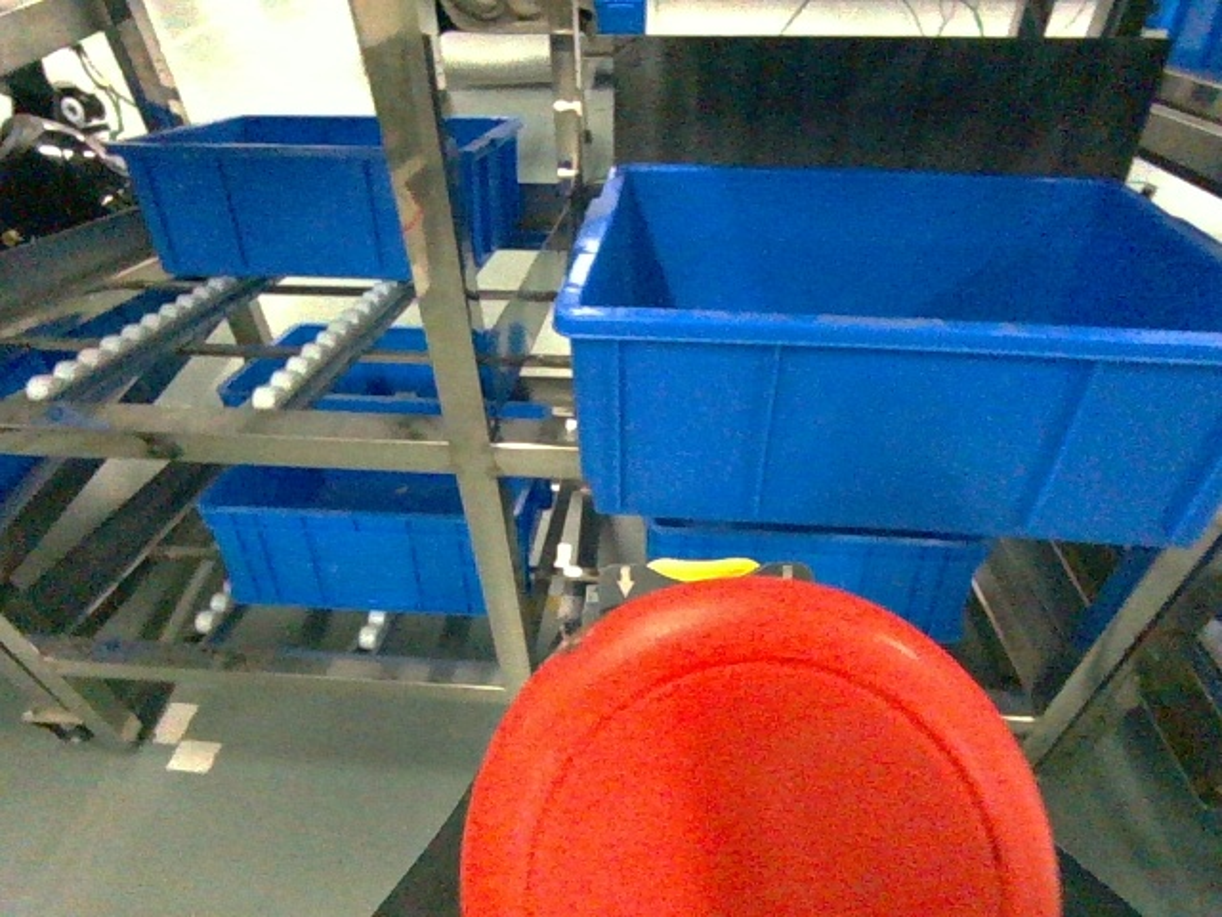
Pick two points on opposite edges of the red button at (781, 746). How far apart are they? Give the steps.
True span ~ 5.0 cm
Opposite edges: (489, 746), (1018, 746)
Span in the image = 1018 - 489 = 529 px
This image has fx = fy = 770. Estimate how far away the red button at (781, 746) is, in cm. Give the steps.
Depth = focal length * true span / span in the image = 770 * 5.0 / 529 = 7.3 cm
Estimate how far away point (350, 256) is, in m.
1.008
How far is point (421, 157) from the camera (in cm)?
51.9
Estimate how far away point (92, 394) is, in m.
0.798
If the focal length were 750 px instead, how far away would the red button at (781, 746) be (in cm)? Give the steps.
Depth = focal length * true span / span in the image = 750 * 5.0 / 529 = 7.1 cm
